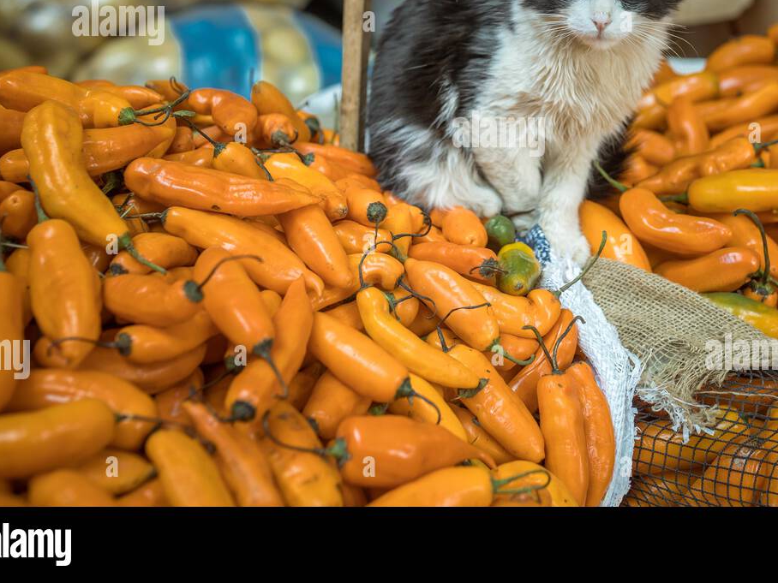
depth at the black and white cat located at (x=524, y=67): 77.5 cm
